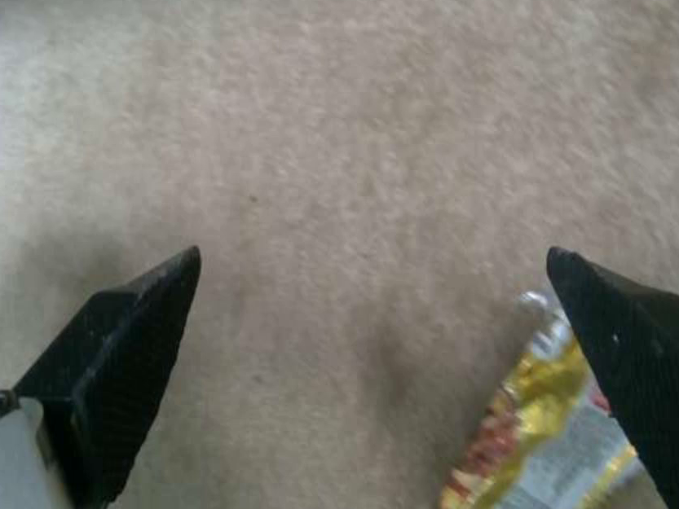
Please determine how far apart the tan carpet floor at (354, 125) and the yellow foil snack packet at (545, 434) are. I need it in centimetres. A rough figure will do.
15
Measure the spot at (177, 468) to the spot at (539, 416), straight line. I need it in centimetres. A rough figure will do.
22
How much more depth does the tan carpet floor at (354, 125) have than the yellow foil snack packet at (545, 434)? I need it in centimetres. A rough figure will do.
6
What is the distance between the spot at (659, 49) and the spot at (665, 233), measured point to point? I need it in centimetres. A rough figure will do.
6
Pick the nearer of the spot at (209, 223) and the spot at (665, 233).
spot at (665, 233)
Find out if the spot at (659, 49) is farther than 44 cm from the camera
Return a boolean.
false
